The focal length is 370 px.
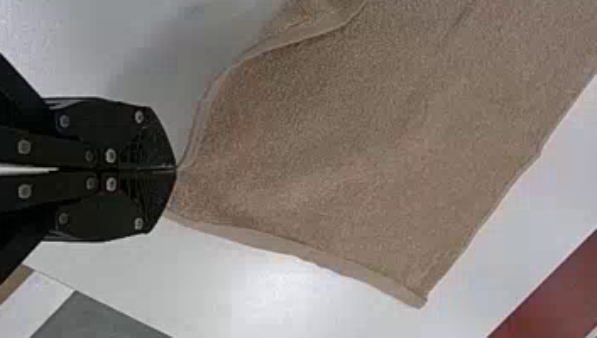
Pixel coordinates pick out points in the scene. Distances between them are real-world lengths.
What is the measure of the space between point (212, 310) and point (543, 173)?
0.37m

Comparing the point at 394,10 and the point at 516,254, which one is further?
the point at 516,254

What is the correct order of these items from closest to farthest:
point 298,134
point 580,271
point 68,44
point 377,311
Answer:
point 68,44 < point 298,134 < point 377,311 < point 580,271

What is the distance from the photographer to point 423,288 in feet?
1.29

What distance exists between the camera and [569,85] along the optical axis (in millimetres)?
354

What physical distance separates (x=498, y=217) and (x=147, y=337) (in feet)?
3.99

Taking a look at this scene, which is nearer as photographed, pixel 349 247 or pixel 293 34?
pixel 293 34

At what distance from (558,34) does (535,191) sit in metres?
0.17

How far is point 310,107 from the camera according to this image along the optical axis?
0.28m

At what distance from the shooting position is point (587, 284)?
7.013ft

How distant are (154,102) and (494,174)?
324 millimetres

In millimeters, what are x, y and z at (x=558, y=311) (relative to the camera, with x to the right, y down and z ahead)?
(1523, 837, 2135)

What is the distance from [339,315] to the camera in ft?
1.23

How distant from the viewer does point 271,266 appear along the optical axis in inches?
12.85

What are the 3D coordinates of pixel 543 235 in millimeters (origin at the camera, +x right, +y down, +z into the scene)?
(293, 80, 437)

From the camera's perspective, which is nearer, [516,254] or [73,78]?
[73,78]

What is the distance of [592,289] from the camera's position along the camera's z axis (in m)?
2.17

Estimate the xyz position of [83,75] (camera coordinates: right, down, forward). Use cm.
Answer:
(-14.1, -6.2, 23.9)

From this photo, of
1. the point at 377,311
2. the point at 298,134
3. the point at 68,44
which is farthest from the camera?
the point at 377,311

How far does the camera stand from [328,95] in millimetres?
285

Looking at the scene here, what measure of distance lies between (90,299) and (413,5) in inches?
47.76

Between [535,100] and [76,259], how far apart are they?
41.9 centimetres

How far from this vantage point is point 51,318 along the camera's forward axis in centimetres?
108.9
